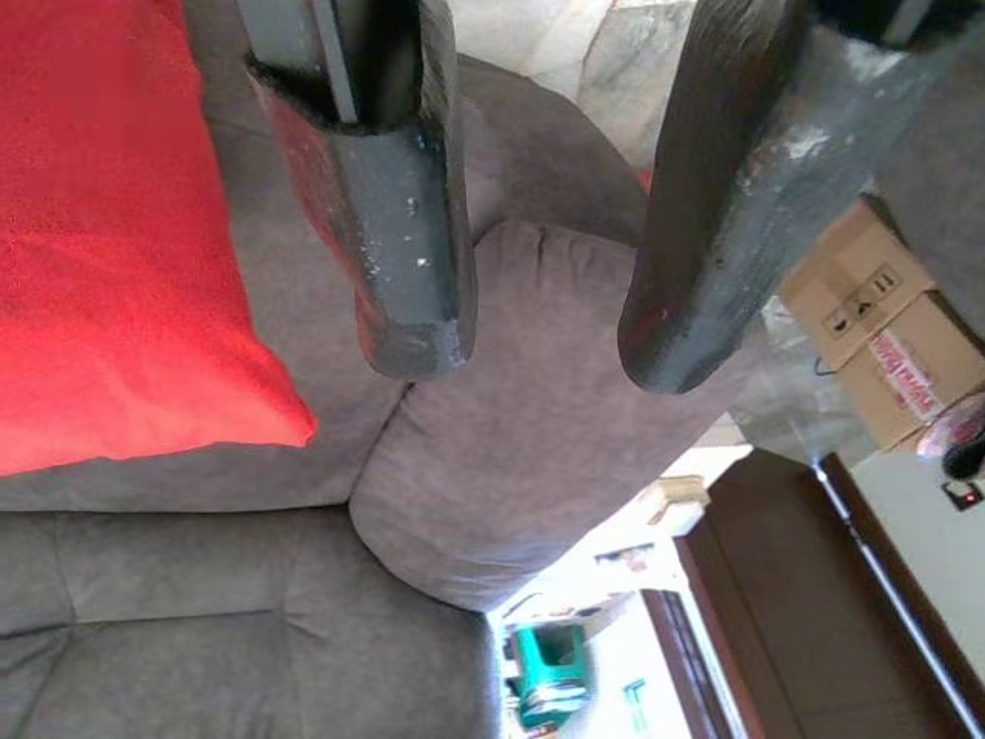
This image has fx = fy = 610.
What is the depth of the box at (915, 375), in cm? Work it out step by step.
True size ≈ 16.8 cm
Edge pixels: (883, 329), (940, 411)
Apparent size = √((940 - 883)² + (411 - 329)²) = 100 px
Distance from the camera = focal length · true size / apparent size = 610 · 16.8 / 100 = 102.5 cm
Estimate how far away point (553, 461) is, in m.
0.556
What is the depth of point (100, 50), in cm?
30.7
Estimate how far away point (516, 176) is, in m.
0.548
